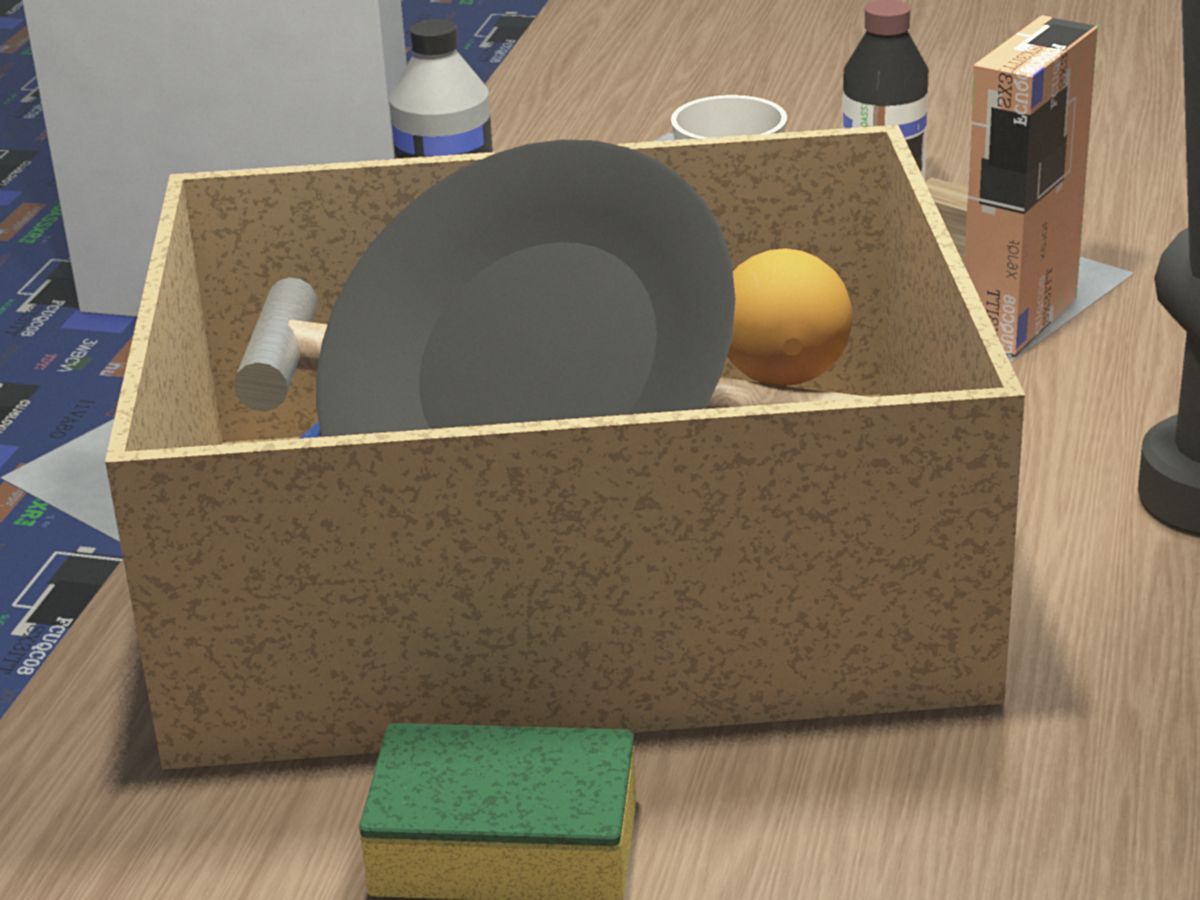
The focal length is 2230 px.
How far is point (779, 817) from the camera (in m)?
1.00
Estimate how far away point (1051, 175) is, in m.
1.31
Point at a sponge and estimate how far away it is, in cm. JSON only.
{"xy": [500, 813], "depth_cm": 95.0}
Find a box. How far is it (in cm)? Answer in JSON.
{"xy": [1029, 175], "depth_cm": 128.7}
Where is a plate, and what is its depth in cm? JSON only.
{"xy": [532, 298], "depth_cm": 112.1}
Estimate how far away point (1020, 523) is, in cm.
119.5
